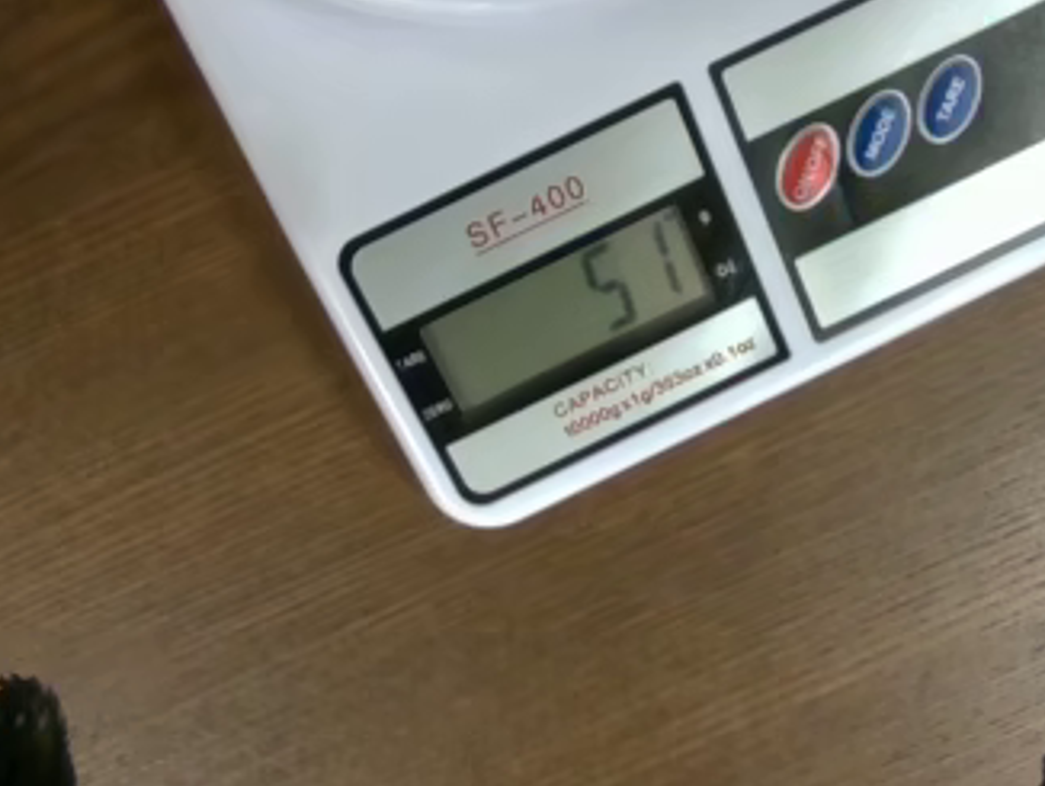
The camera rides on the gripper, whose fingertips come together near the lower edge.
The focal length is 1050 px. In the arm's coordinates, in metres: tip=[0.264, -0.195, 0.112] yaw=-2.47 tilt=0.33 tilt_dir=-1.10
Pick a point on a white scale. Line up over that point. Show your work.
White scale: at (677, 94)
Going straight down, the gripper lands at: (533, 498)
Error right in the image ≈ 0.025 m
Error up in the image ≈ 0.075 m
Image right, in the arm's axes = (cos(yaw), sin(yaw)) = (cos(-2.47), sin(-2.47)) = (-0.783, -0.622)
Image up, in the arm's axes = (-sin(yaw), cos(yaw)) = (0.622, -0.783)
Move = error right × image right + error up × image up = 0.025 × (-0.783, -0.622) + 0.075 × (0.622, -0.783) = (0.027, -0.074) m
Goal = tip + move = (0.264, -0.195) + (0.027, -0.074) = (0.291, -0.269) m
Length of the move = √(0.027² + (-0.074)²) = 0.079 m
Lined up before moving (within 0.02 m)? 0.079 ≥ 0.02, so no
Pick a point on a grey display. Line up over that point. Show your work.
Grey display: at (613, 290)
Going straight down, the gripper lands at: (533, 498)
Error right in the image ≈ 0.014 m
Error up in the image ≈ 0.040 m
Image right, in the arm's axes = (cos(yaw), sin(yaw)) = (cos(-2.47), sin(-2.47)) = (-0.783, -0.622)
Image up, in the arm's axes = (-sin(yaw), cos(yaw)) = (0.622, -0.783)
Move = error right × image right + error up × image up = 0.014 × (-0.783, -0.622) + 0.040 × (0.622, -0.783) = (0.014, -0.040) m
Goal = tip + move = (0.264, -0.195) + (0.014, -0.040) = (0.278, -0.235) m
Length of the move = √(0.014² + (-0.040)²) = 0.042 m
Lined up before moving (within 0.02 m)? 0.042 ≥ 0.02, so no
